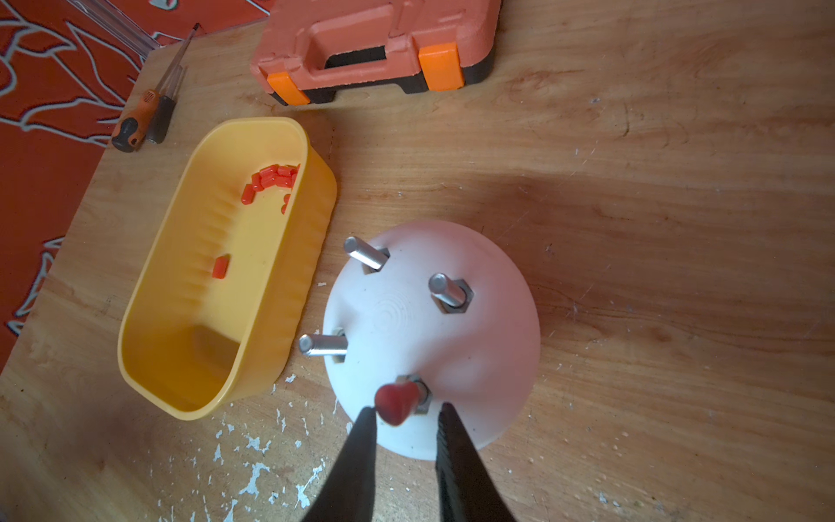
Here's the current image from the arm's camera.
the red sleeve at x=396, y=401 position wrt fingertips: 0.2in to the left, 0.6in up, 0.2in back
